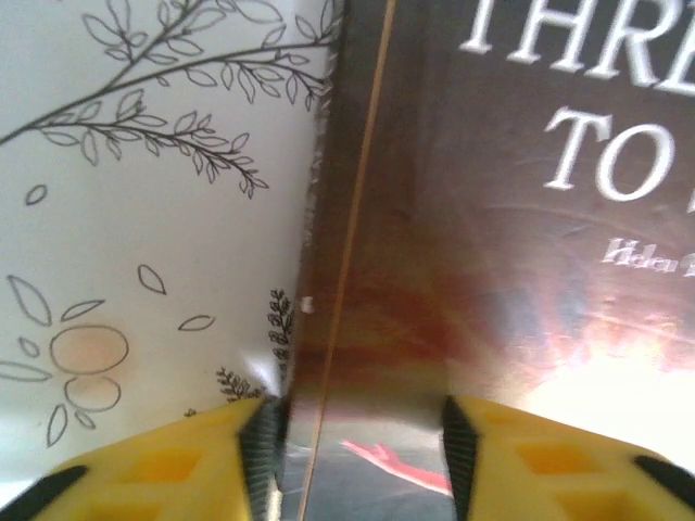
If you measured from the camera, would the spot at pixel column 505, row 27 or the spot at pixel column 353, row 340 be closer?
the spot at pixel column 505, row 27
How far is the spot at pixel column 353, row 340 from the cover at column 456, row 271?
1.0 inches
dist the spot at pixel column 462, row 193 to the spot at pixel column 214, row 457?
2.3 inches
How far do you reckon the spot at pixel column 112, row 141 is from the spot at pixel column 314, row 66?
1.4 inches
In the actual world, the spot at pixel column 340, row 454 is how far from the spot at pixel column 505, row 27?
3.6 inches
From the viewpoint of this shot, is the cover at column 456, row 271 under 6 inches away? True or false?
true
What depth does the camera see the spot at pixel column 112, row 141 at?
2.6 inches
